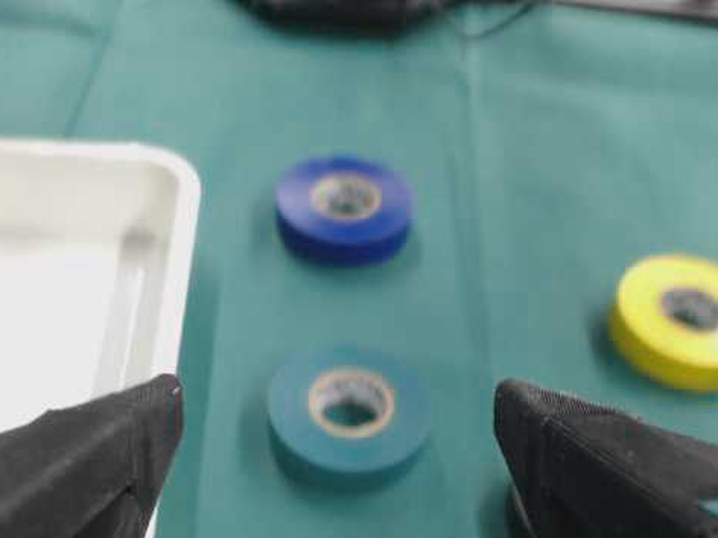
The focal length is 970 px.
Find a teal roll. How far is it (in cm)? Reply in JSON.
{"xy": [349, 406], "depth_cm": 44.3}
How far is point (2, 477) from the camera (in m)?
0.107
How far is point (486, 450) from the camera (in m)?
0.431
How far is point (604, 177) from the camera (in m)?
0.580
